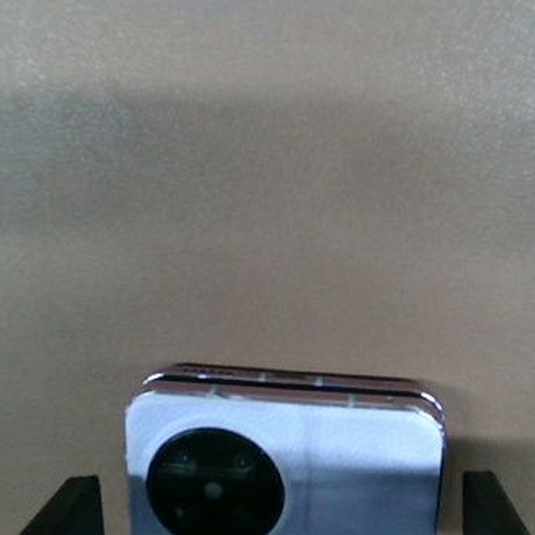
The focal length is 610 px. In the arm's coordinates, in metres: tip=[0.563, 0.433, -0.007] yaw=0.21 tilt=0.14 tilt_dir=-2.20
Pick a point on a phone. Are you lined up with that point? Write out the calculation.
Phone: at (285, 504)
Going straight down, the gripper lands at: (283, 483)
Gap right in the image ≈ 0.003 m
Gap up in the image ≈ 0.006 m (measured parallel to the ground, though from here the point appears below the landing spot)
Image right, in the arm's axes = (cos(yaw), sin(yaw)) = (cos(0.21), sin(0.21)) = (0.978, 0.208)
Image up, in the arm's axes = (-sin(yaw), cos(yaw)) = (-0.208, 0.978)
Move = gap right × image right + gap up × image up = 0.003 × (0.978, 0.208) + 0.006 × (-0.208, 0.978) = (0.002, 0.006) m
Target = tip + move = (0.563, 0.433) + (0.002, 0.006) = (0.565, 0.439) m
Distance to move = √(0.002² + 0.006²) = 0.006 m
Lined up (within 0.02 m)? 0.006 < 0.02, so yes
